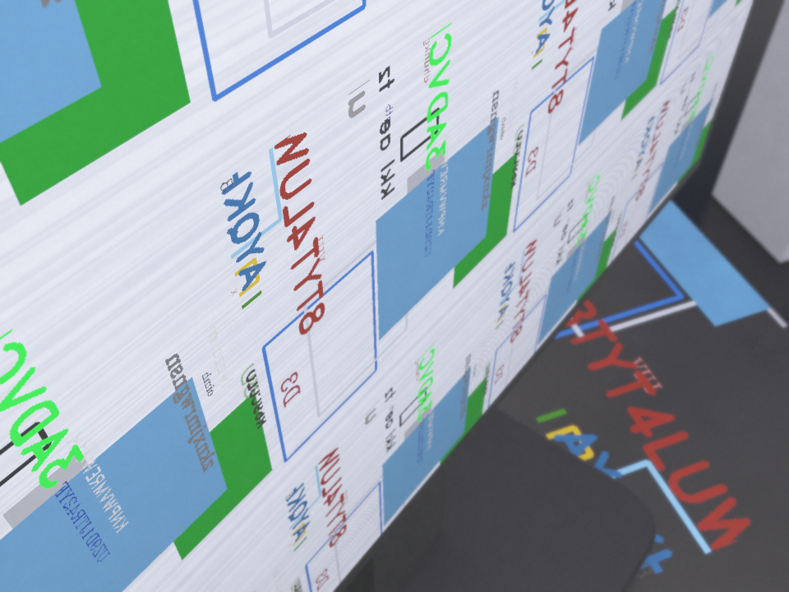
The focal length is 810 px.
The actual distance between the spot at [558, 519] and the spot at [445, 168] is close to 27.2 cm.
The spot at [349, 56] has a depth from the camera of 15.2 cm.
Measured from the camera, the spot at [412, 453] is 29.1 cm away.
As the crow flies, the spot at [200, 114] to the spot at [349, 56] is 3.7 cm.
